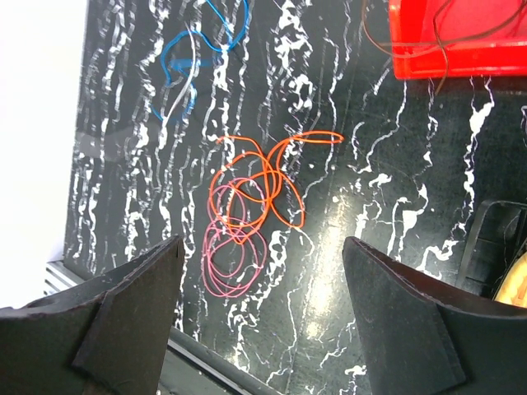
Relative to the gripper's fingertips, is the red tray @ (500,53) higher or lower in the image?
higher
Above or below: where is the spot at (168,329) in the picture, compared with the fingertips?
below
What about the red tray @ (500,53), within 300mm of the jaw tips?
yes
